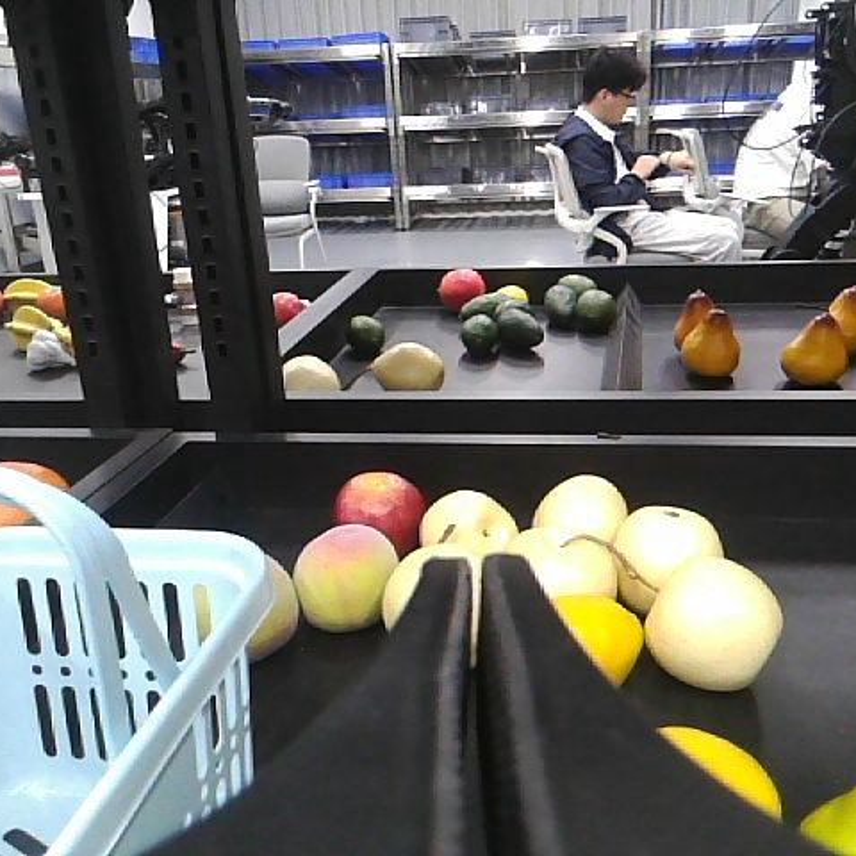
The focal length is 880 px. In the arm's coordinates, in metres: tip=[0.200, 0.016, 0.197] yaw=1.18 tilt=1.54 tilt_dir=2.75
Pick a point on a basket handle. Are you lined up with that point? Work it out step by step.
Basket handle: pixel (93, 551)
Spot straight below the gripper: below the image
Gap right in the image ≈ -0.121 m
Gap up in the image ≈ 0.152 m
Image right, in the arm's axes = (cos(yaw), sin(yaw)) = (cos(1.18), sin(1.18)) = (0.381, 0.925)
Image up, in the arm's axes = (-sin(yaw), cos(yaw)) = (-0.925, 0.381)
Move = gap right × image right + gap up × image up = -0.121 × (0.381, 0.925) + 0.152 × (-0.925, 0.381) = (-0.187, -0.054) m
New position = tip + move = (0.200, 0.016) + (-0.187, -0.054) = (0.013, -0.038) m
Distance to move = √((-0.187)² + (-0.054)²) = 0.195 m
Lined up (within 0.02 m)? 0.195 ≥ 0.02, so no
